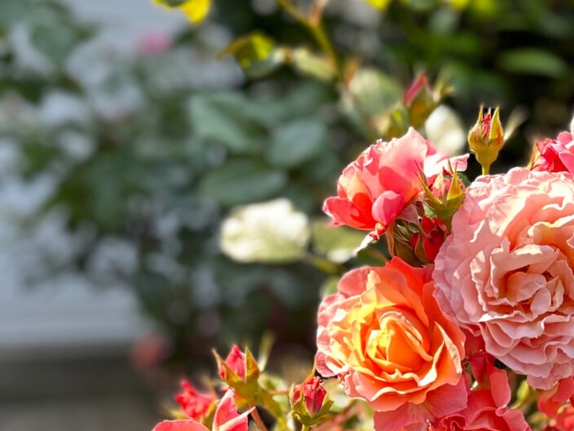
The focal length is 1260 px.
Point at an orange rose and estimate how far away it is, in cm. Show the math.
Pixel: (394, 347)
Opposite edges: (350, 271), (433, 415)
Size in the image = sqrt((433 - 350)^2 + (415 - 271)^2) = 166 px
Real size ≈ 6.3 cm
Depth = focal length * real size / size in the image = 1260 * 6.3 / 166 = 47.8 cm
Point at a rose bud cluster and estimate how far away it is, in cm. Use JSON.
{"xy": [473, 339], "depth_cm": 49.0}
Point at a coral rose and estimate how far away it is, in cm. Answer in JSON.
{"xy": [540, 273], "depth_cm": 47.1}
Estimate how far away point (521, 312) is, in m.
0.464
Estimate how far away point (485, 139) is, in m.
0.524
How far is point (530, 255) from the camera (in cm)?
46.4
